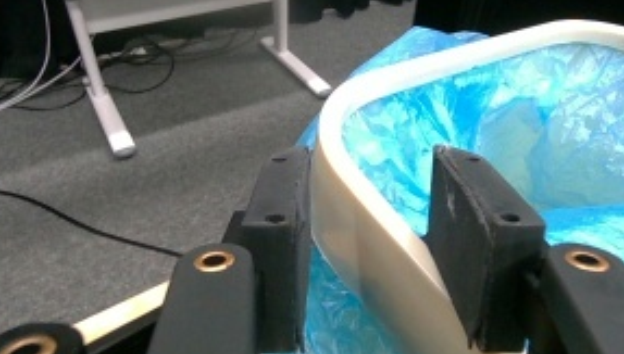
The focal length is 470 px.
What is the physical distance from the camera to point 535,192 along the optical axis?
0.193 m

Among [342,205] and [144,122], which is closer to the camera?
[342,205]

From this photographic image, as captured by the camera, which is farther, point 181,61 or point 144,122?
point 181,61

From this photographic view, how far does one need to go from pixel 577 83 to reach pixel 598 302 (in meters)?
0.160

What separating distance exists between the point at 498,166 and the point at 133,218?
4.148ft

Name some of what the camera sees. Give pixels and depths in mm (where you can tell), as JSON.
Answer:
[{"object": "ring", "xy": [385, 216]}, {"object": "bag", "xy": [614, 150], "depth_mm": 173}]

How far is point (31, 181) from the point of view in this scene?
140.7 cm

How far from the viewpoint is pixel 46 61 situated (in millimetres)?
1718

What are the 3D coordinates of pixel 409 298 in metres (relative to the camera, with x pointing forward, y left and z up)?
(0.090, -0.019, -0.023)

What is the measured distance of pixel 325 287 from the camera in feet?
0.422

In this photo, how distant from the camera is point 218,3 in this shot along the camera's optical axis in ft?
5.836

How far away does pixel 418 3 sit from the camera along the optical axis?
1.430m

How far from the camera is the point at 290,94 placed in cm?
180.5

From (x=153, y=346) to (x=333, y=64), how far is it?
2023 millimetres

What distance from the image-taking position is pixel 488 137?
188mm

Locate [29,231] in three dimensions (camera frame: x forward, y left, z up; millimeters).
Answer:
(1270, 748, -143)

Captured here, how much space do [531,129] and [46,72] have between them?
1.926m

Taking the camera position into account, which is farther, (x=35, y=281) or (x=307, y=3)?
(x=307, y=3)
